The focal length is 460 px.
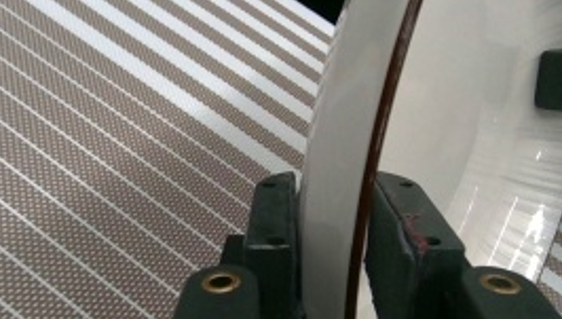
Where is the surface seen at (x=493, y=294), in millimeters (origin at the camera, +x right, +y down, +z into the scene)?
(31, 20, 65)

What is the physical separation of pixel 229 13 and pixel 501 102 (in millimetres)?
172

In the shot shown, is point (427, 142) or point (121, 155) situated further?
point (121, 155)

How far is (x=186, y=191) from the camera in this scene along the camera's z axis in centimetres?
19.4

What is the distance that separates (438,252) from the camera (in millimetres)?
70

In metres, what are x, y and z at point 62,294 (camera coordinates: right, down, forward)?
(-0.074, 0.046, 0.152)

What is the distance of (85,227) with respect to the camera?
0.557 feet

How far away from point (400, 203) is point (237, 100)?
0.547 feet

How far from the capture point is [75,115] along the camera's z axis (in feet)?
0.660

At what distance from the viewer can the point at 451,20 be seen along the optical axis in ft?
0.498

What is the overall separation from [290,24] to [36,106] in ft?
0.549

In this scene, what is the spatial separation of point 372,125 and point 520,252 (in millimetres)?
172

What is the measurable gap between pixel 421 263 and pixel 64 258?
0.134 m

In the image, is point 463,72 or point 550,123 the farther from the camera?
point 550,123

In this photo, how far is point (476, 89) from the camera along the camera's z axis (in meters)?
0.180

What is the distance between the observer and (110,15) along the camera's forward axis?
0.824ft

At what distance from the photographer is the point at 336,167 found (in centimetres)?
7.4

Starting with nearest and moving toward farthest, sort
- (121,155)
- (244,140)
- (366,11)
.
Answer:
1. (366,11)
2. (121,155)
3. (244,140)

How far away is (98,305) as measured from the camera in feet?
0.503

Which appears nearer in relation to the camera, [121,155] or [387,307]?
[387,307]

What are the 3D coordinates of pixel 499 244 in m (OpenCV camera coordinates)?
(0.098, 0.038, 0.200)

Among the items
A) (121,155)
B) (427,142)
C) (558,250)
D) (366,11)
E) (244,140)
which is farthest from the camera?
(558,250)

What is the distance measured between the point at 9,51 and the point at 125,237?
110 mm
